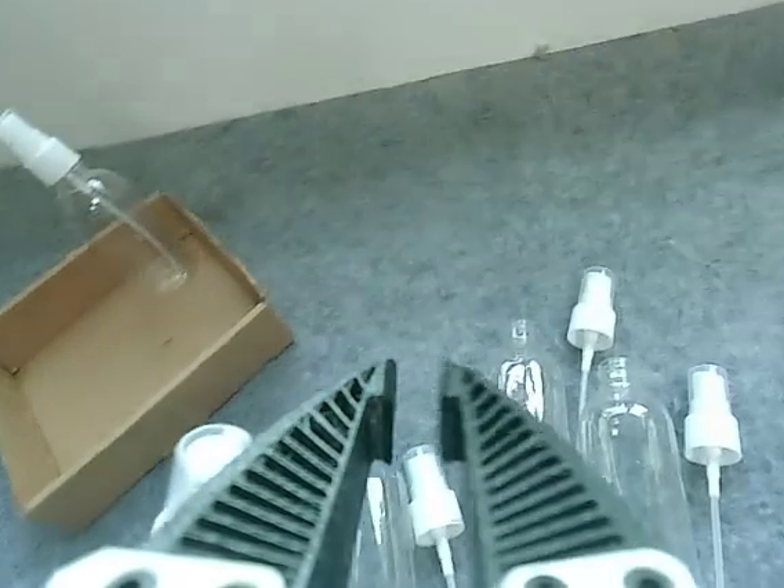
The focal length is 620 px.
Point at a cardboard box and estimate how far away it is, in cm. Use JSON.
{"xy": [108, 366], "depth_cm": 40.0}
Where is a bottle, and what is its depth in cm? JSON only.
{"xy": [95, 198], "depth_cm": 36.5}
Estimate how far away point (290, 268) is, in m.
0.413
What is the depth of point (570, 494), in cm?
9.0
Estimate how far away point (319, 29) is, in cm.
46.6
